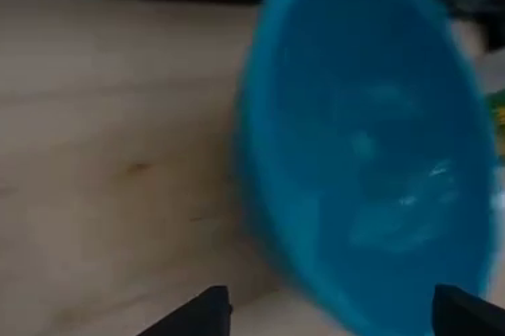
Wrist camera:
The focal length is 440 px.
How far left/right, up/down and in/out from the fingertips is the blue bowl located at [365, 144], in centimetres? Format: JSON Positive means right and up and forward.
Answer:
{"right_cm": 2.3, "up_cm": 1.9, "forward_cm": 12.7}
